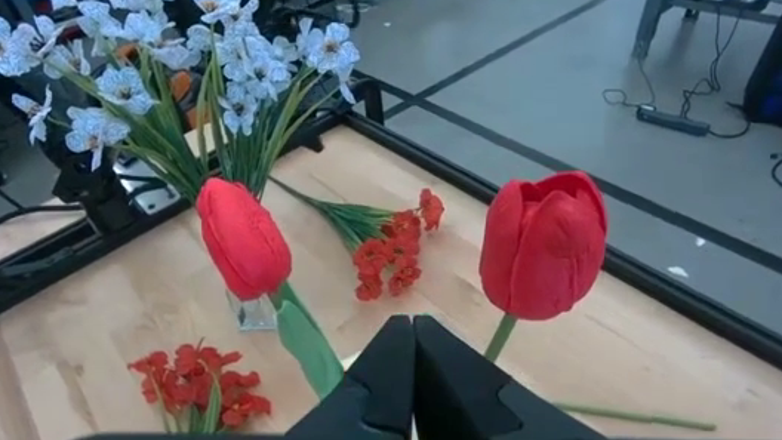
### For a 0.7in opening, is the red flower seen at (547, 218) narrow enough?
no

